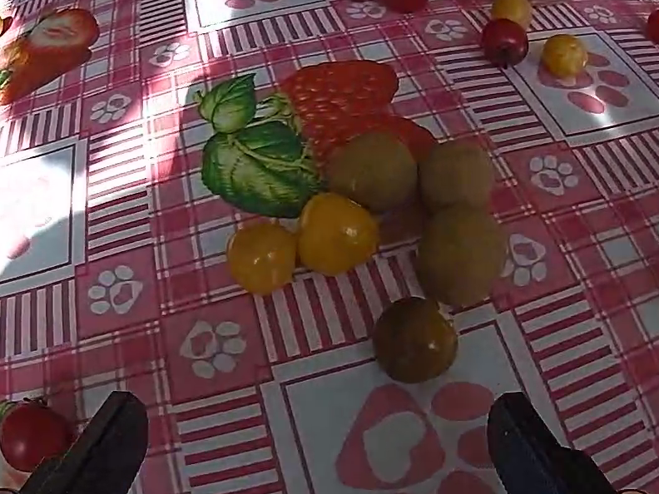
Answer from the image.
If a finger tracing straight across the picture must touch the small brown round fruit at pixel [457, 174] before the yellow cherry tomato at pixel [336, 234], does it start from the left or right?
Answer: Right.
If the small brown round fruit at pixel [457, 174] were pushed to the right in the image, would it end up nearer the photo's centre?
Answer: No.
